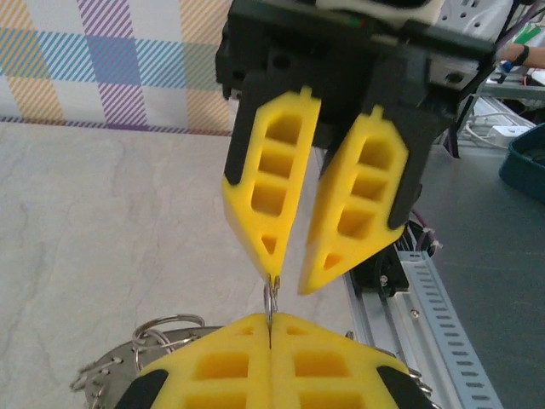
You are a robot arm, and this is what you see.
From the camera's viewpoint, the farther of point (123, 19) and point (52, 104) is point (52, 104).
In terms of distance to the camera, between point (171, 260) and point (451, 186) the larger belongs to point (451, 186).
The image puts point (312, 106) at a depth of 10.7 centimetres.
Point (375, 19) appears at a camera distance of 11.6 centimetres.
